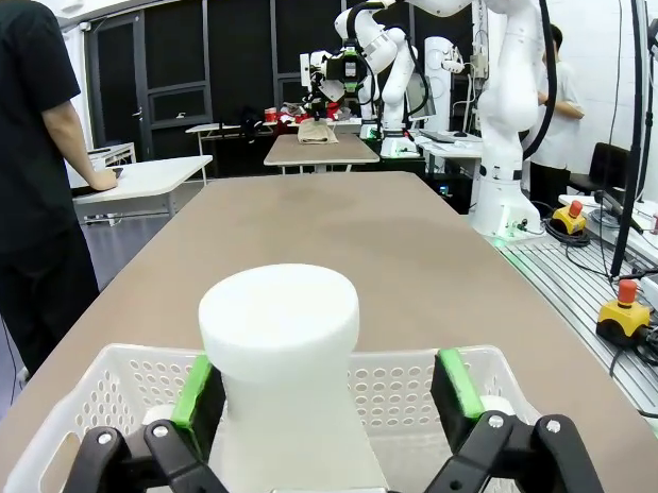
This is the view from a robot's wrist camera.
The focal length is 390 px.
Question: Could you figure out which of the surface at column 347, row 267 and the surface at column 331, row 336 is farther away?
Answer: surface at column 347, row 267

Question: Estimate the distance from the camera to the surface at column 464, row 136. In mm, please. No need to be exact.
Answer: 2684

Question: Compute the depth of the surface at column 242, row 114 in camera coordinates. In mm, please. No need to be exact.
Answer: 4032

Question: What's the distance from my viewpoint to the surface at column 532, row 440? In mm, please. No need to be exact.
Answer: 87

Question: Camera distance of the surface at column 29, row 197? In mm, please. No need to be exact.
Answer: 751

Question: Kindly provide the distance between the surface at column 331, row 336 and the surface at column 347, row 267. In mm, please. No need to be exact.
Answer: 437

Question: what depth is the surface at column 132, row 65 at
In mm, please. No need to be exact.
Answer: 4263

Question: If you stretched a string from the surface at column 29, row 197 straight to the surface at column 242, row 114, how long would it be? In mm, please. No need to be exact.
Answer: 3551

